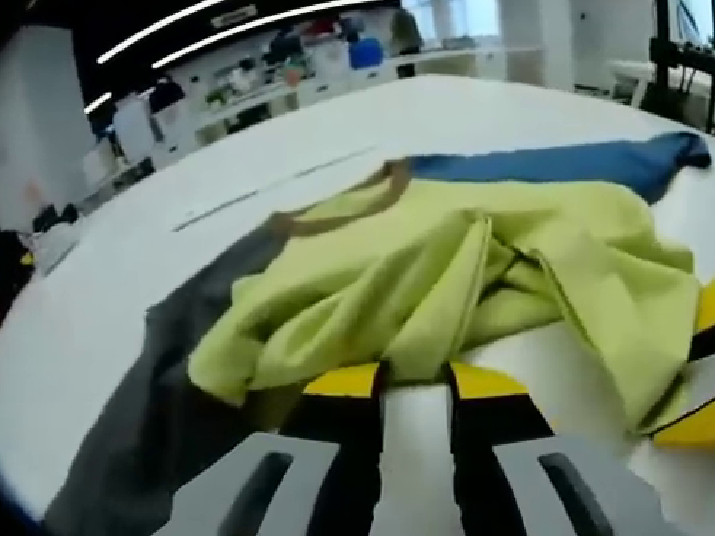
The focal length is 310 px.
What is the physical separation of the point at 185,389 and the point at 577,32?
16.603 feet

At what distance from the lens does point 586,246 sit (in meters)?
0.108

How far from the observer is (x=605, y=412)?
0.083m

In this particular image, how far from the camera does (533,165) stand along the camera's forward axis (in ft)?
0.773

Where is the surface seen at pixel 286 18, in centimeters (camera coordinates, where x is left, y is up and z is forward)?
(151.7, 429.5, 405.9)

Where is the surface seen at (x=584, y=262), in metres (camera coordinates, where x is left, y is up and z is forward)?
(-0.094, 0.000, 0.104)

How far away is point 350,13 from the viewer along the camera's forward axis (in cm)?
419.9

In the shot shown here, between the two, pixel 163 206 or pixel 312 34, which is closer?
pixel 163 206

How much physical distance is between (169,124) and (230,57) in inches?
145.96

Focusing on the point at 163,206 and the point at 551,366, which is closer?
the point at 551,366

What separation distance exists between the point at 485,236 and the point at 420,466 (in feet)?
0.363

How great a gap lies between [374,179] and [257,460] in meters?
0.269

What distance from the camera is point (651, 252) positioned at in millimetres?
108

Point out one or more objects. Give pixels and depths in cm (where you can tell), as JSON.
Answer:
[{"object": "garment", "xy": [519, 264], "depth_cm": 14.4}, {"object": "blue sleeve", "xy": [577, 165], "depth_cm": 21.6}, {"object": "white table", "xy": [299, 162], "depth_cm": 40.9}, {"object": "grey sleeve", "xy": [153, 388]}]

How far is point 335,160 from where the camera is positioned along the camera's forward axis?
1.221ft

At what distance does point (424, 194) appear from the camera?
9.58 inches

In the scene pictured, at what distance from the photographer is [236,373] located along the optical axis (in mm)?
121

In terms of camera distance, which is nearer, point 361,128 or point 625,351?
point 625,351
